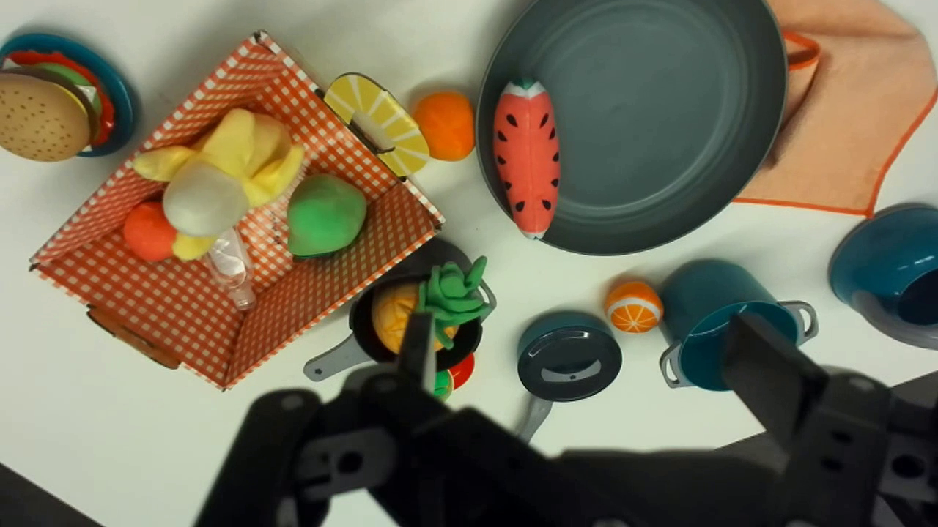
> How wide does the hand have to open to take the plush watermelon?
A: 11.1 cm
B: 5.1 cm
B: 5.1 cm
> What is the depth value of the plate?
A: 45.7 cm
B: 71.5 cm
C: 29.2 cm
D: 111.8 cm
A: 45.7 cm
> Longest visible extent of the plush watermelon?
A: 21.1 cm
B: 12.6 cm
B: 12.6 cm
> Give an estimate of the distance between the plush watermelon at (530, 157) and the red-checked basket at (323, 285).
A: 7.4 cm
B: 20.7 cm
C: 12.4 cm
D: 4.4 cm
B: 20.7 cm
